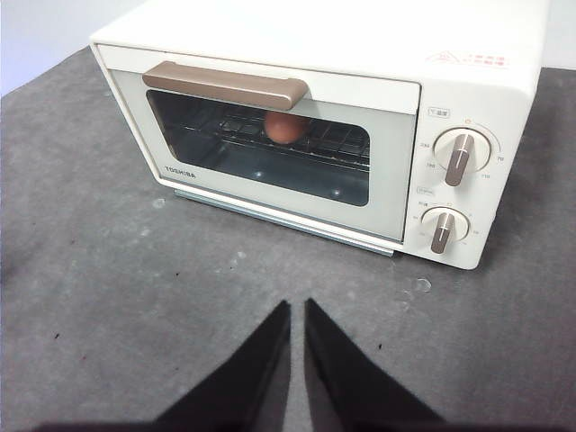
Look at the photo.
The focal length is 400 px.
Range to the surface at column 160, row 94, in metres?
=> 0.421 metres
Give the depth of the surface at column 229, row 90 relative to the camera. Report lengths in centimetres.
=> 29.9 centimetres
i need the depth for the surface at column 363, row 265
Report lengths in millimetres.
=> 403 millimetres
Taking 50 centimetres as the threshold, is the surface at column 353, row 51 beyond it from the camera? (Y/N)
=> N
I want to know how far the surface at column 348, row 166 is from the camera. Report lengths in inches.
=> 18.0 inches
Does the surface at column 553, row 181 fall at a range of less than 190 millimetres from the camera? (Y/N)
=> N
